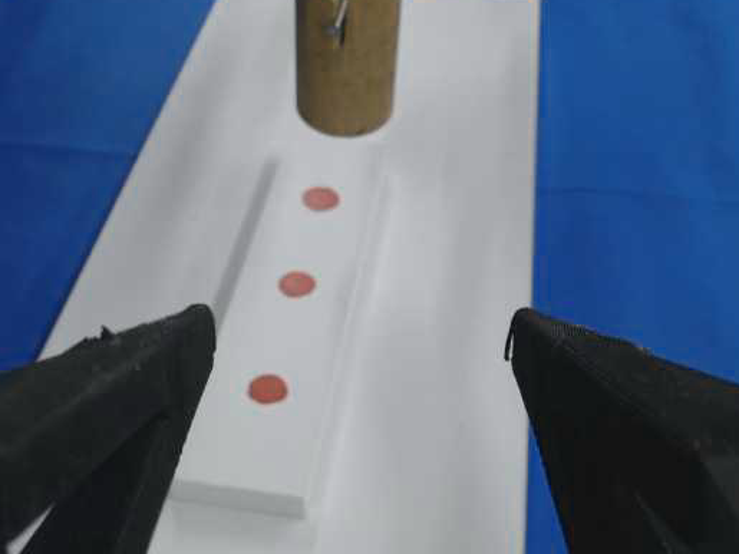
Q1. how far is it the surface at (392, 289) to the surface at (580, 175)
A rough figure will do. Tell me briefly.
A1. Straight line: 0.14 m.

Q2. Say which is more distant from the camera: the surface at (434, 526) or the surface at (194, 227). Answer in a sentence.
A2. The surface at (194, 227) lies farther out.

Q3. whats closer to the camera the surface at (56, 431) or the surface at (392, 289)
Answer in a sentence.
A3. I'd say the surface at (56, 431).

Q4. I want the one farther from the camera, the surface at (469, 533) or the surface at (580, 175). Answer in a sentence.
A4. The surface at (580, 175) is further.

